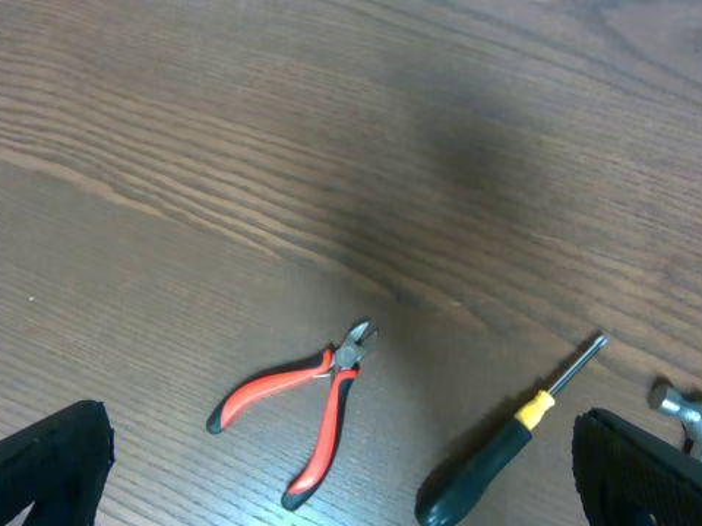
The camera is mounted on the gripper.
Which has the larger distance to the camera, the black-and-yellow screwdriver at pixel x=495, y=453 or the point at x=683, y=50? -> In terms of distance to the camera, between the black-and-yellow screwdriver at pixel x=495, y=453 and the point at x=683, y=50 the larger belongs to the point at x=683, y=50.
Which has the larger distance to the camera, the point at x=462, y=66 or the point at x=459, y=456? -> In terms of distance to the camera, between the point at x=462, y=66 and the point at x=459, y=456 the larger belongs to the point at x=462, y=66.
Which has the larger distance to the camera, the point at x=100, y=458 or the point at x=661, y=379? -> In terms of distance to the camera, between the point at x=100, y=458 and the point at x=661, y=379 the larger belongs to the point at x=661, y=379.
Which has the larger distance to the camera, the point at x=18, y=463 or the point at x=648, y=123? -> In terms of distance to the camera, between the point at x=18, y=463 and the point at x=648, y=123 the larger belongs to the point at x=648, y=123.
Please give distance of the black-and-yellow screwdriver at pixel x=495, y=453 from the point at x=648, y=123. I need it in centimetres. -> A straight line from the black-and-yellow screwdriver at pixel x=495, y=453 to the point at x=648, y=123 would be 24.4cm long.
What's the as-the-crow-flies distance from the point at x=459, y=456 to the point at x=661, y=379? I need it in centimetres. -> Going straight from the point at x=459, y=456 to the point at x=661, y=379 covers 12.8cm.
